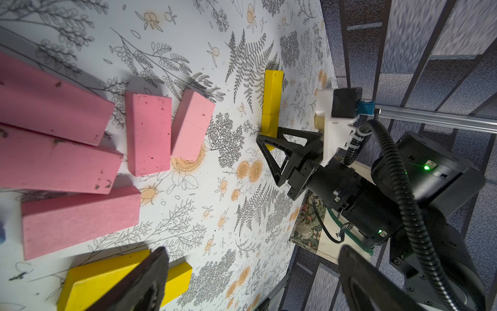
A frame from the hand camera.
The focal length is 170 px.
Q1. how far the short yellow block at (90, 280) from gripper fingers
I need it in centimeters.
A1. 13.1 cm

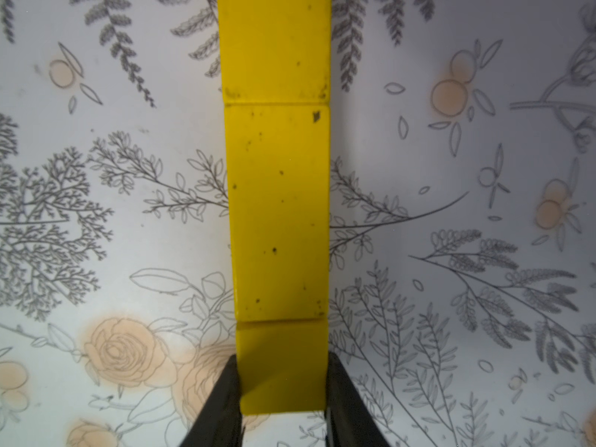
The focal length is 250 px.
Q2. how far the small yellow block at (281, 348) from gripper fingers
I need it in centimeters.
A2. 2.0 cm

